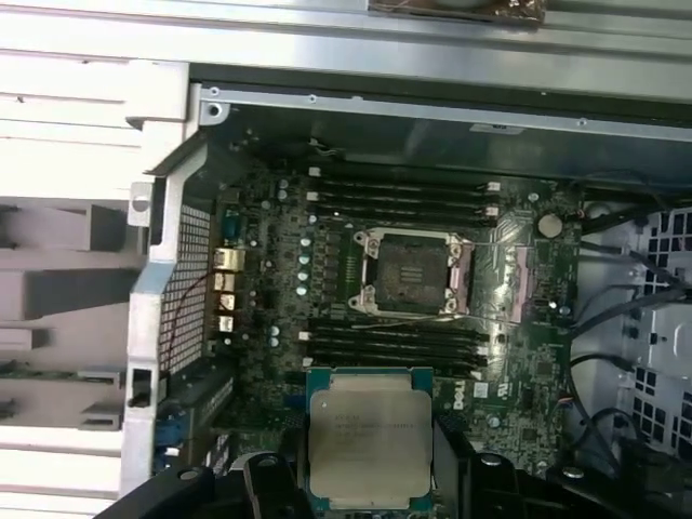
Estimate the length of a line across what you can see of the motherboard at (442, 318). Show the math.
True span ≈ 30.3 cm
Endpoints: (213, 302), (567, 327)
Span in pixels = √((567 − 213)² + (327 − 302)²) = 355 px
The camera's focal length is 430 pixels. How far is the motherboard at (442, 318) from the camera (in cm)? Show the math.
Depth = focal length × true span ÷ span in pixels = 430 × 30.3 ÷ 355 = 36.7 cm
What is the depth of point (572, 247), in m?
0.37
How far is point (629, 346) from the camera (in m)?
0.38
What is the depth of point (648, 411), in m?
0.36
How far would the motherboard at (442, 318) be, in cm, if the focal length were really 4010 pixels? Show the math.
Depth = focal length × true span ÷ span in pixels = 4010 × 30.3 ÷ 355 = 342.3 cm
